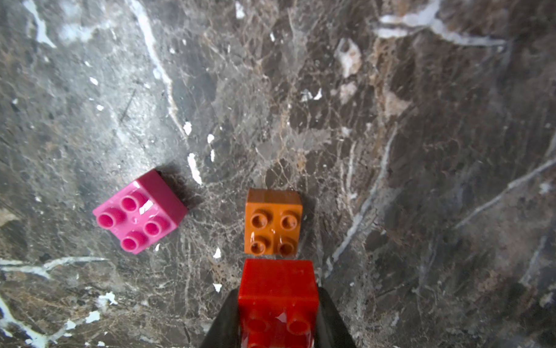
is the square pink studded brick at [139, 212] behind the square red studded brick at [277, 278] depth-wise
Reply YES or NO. YES
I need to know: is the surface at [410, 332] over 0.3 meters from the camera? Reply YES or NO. NO
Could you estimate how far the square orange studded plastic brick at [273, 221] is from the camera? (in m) 0.113
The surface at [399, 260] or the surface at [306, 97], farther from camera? surface at [399, 260]
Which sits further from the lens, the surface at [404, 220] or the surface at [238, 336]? surface at [404, 220]
